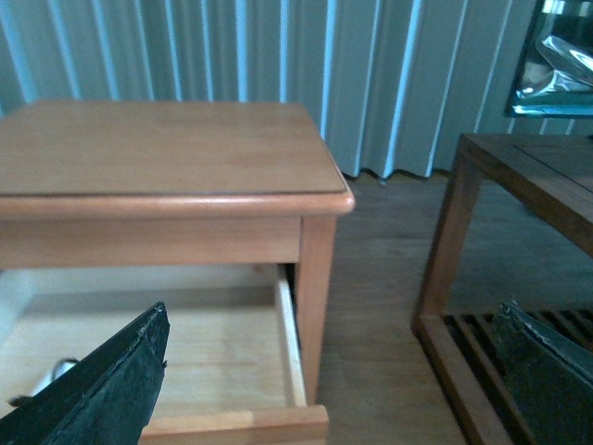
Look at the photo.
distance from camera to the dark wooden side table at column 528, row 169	55.9 cm
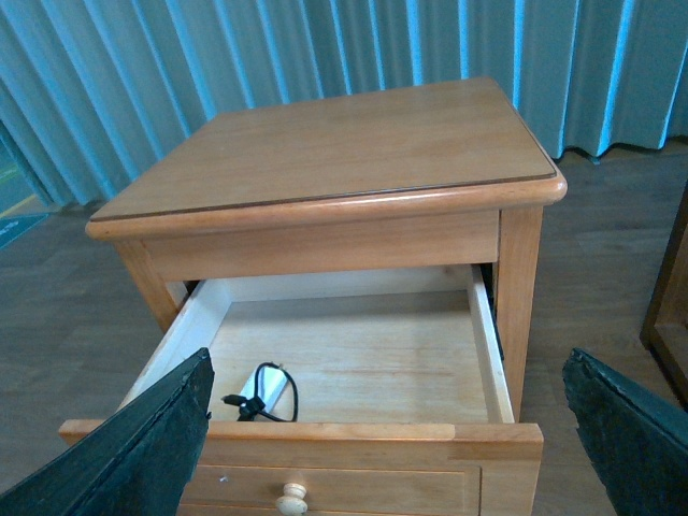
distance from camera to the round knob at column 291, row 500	32.4 cm
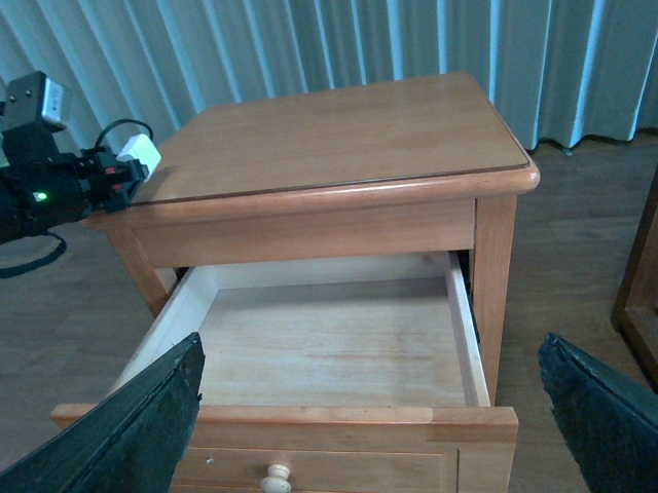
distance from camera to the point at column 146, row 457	7.3 cm
